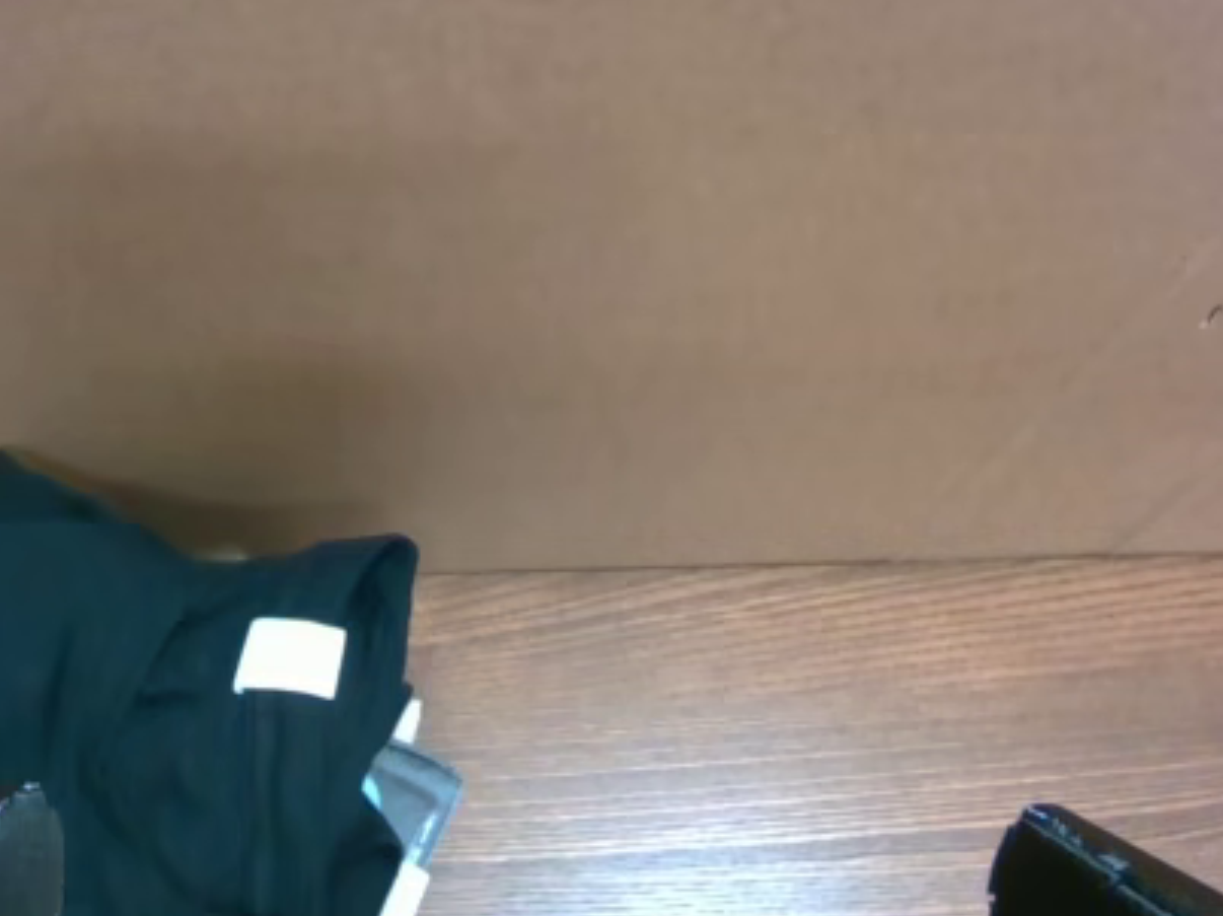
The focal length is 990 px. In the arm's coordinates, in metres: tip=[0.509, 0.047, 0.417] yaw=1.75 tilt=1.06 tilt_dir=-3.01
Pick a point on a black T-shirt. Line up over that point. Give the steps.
Black T-shirt: at (13, 762)
Spot straight below the gripper: below the image
Offset right in the image: about -0.158 m
Offset up in the image: about 0.089 m
Image right, in the arm's axes = (cos(yaw), sin(yaw)) = (cos(1.75), sin(1.75)) = (-0.178, 0.984)
Image up, in the arm's axes = (-sin(yaw), cos(yaw)) = (-0.984, -0.178)
Move = offset right * image right + offset up * image up = -0.158 * (-0.178, 0.984) + 0.089 * (-0.984, -0.178) = (-0.059, -0.171) m
Target = tip + move = (0.509, 0.047) + (-0.059, -0.171) = (0.450, -0.124) m
Distance to move = sqrt((-0.059)^2 + (-0.171)^2) = 0.181 m
Lined up before moving (within 0.02 m)? 0.181 >= 0.02, so no
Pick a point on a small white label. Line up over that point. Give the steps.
Small white label: at (287, 661)
Spot straight below the gripper: below the image
Offset right in the image: about -0.065 m
Offset up in the image: about 0.120 m
Image right, in the arm's axes = (cos(yaw), sin(yaw)) = (cos(1.75), sin(1.75)) = (-0.178, 0.984)
Image up, in the arm's axes = (-sin(yaw), cos(yaw)) = (-0.984, -0.178)
Move = offset right * image right + offset up * image up = -0.065 * (-0.178, 0.984) + 0.120 * (-0.984, -0.178) = (-0.107, -0.085) m
Target = tip + move = (0.509, 0.047) + (-0.107, -0.085) = (0.402, -0.038) m
Distance to move = sqrt((-0.107)^2 + (-0.085)^2) = 0.137 m
Lined up before moving (within 0.02 m)? 0.137 >= 0.02, so no
